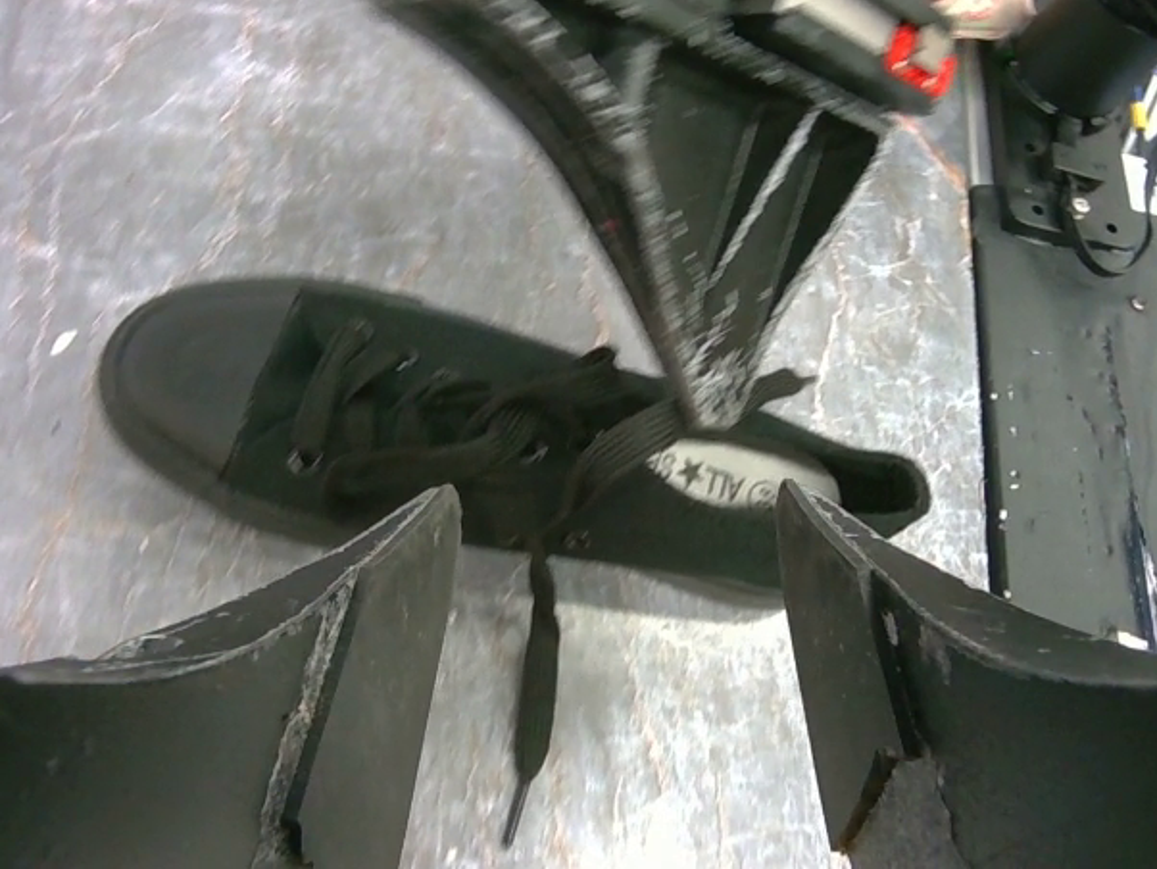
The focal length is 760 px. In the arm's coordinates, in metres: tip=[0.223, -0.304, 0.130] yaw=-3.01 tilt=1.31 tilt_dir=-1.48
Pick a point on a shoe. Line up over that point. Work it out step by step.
Shoe: at (304, 402)
Going straight down, the gripper lands at: (573, 609)
Error right in the image: about -0.084 m
Error up in the image: about 0.047 m
Image right, in the arm's axes = (cos(yaw), sin(yaw)) = (cos(-3.01), sin(-3.01)) = (-0.991, -0.131)
Image up, in the arm's axes = (-sin(yaw), cos(yaw)) = (0.131, -0.991)
Move = error right * image right + error up * image up = -0.084 * (-0.991, -0.131) + 0.047 * (0.131, -0.991) = (0.089, -0.036) m
New position = tip + move = (0.223, -0.304) + (0.089, -0.036) = (0.312, -0.340) m
Length of the move = sqrt(0.089^2 + (-0.036)^2) = 0.096 m
Lined up already (within 0.02 m)? 0.096 >= 0.02, so no
